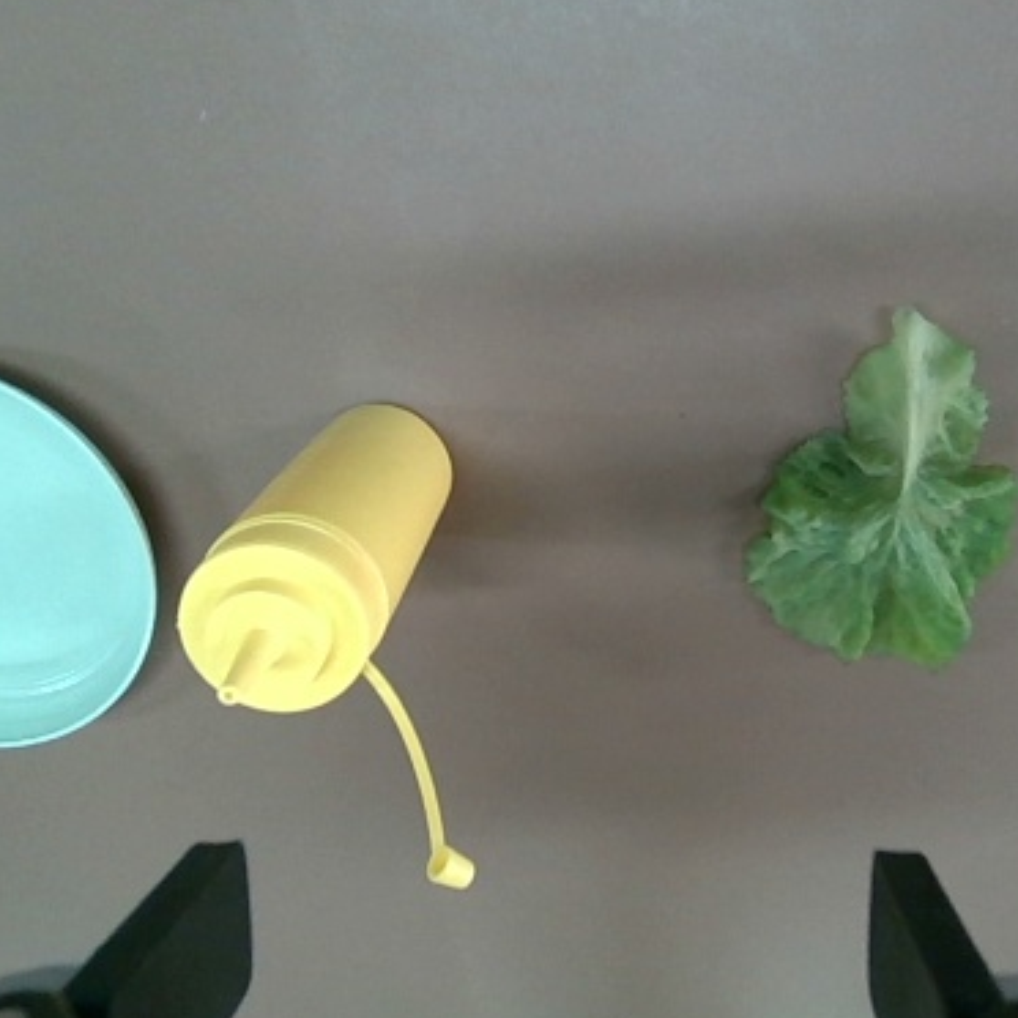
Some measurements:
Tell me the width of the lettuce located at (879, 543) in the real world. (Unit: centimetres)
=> 10.9 cm
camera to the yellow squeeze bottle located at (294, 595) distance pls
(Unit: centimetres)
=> 33.2 cm
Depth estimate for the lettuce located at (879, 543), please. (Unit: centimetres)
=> 48.3 cm
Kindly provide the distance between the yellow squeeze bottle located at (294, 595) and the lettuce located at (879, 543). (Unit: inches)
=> 10.5 in
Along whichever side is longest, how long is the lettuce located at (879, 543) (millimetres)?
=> 155 mm
